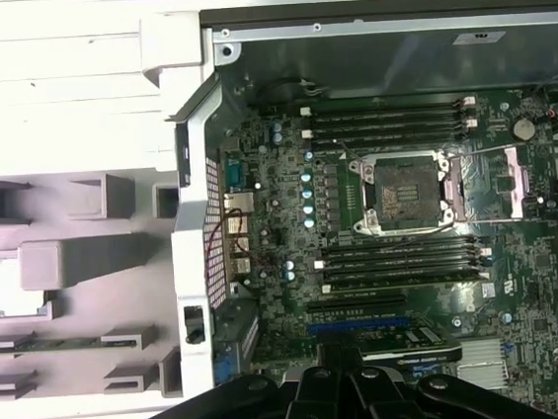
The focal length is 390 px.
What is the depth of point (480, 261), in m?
0.349
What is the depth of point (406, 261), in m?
0.357
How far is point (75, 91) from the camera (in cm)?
37.8
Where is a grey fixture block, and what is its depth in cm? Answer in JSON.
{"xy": [109, 197], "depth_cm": 33.3}
